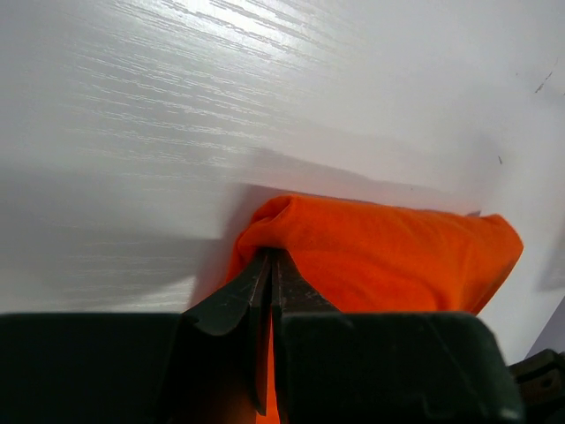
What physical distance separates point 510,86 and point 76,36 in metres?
0.227

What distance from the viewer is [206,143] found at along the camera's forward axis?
117 mm

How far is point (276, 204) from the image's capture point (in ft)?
0.468

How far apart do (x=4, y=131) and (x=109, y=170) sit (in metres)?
0.026

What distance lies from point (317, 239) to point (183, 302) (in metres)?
0.063

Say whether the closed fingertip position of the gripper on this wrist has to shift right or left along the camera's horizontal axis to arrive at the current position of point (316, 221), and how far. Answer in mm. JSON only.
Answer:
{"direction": "right", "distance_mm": 20}

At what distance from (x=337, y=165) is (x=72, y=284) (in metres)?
0.113

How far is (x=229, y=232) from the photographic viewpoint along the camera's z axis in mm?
138

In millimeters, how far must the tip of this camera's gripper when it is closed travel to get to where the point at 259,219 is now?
17

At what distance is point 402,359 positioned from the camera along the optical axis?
0.101 feet

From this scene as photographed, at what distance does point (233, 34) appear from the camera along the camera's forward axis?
0.350 ft

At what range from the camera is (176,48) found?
0.100 m

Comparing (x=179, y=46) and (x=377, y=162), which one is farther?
(x=377, y=162)

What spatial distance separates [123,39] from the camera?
0.092 meters

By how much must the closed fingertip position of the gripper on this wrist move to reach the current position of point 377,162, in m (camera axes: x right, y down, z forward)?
(0.051, -0.043, 0.020)

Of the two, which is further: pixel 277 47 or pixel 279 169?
pixel 279 169

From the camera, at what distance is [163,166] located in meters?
0.112

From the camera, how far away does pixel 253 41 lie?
0.365 feet

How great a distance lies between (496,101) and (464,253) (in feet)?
0.326

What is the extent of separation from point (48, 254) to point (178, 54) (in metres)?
0.072

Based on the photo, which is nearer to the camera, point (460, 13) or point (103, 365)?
point (103, 365)

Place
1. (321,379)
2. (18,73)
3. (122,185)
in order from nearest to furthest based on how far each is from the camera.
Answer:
(321,379), (18,73), (122,185)

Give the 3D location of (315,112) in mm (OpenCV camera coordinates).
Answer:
(12, -41, 136)

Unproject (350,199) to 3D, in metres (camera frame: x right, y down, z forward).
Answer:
(0.032, -0.009, 0.170)

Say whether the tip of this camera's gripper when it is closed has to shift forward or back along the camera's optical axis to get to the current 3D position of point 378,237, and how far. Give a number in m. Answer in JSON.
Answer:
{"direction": "forward", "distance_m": 0.030}

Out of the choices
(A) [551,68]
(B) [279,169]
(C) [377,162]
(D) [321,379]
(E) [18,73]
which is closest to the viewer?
(D) [321,379]

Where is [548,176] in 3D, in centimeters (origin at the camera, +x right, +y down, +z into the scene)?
(23.4, -3.6, 30.3)
